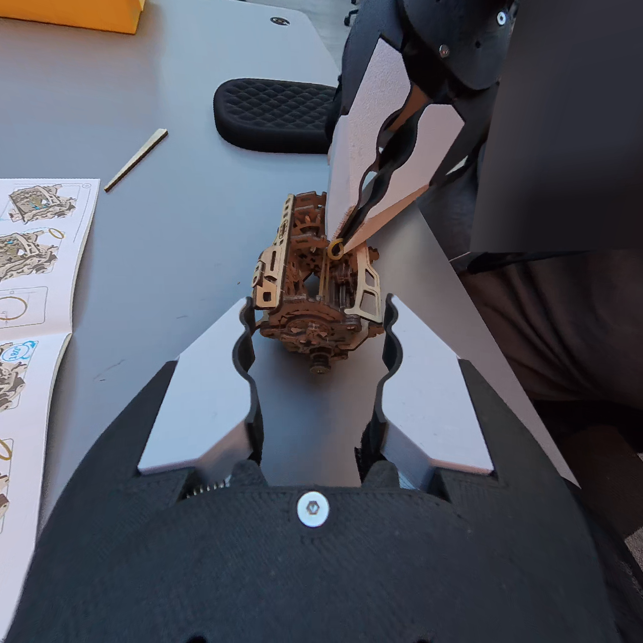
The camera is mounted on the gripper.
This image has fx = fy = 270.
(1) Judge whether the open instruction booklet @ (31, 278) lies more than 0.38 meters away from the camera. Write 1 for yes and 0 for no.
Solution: 0
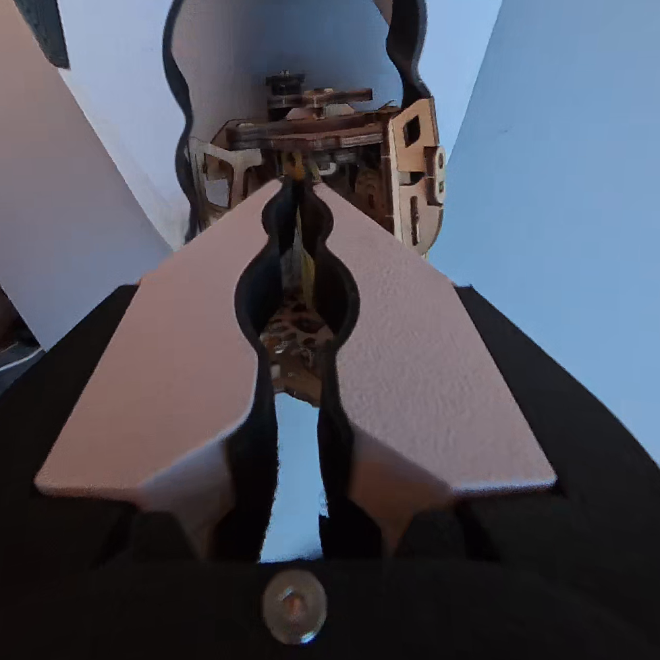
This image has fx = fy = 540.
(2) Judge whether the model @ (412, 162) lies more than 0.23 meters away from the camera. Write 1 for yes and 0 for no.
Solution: 0
